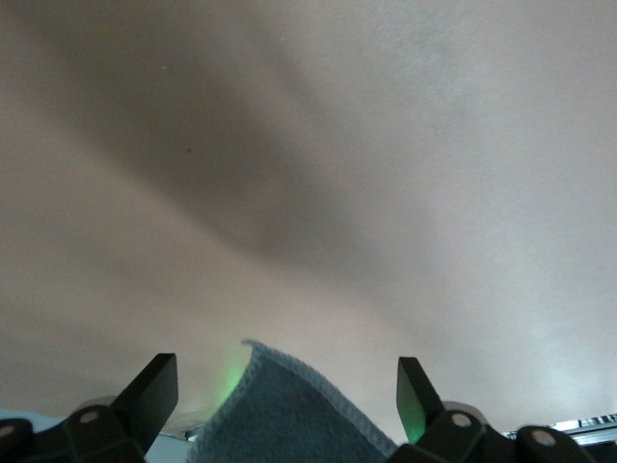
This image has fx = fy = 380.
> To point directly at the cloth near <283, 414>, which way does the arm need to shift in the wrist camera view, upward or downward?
down
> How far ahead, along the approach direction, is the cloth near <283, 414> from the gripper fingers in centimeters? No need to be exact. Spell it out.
four centimetres
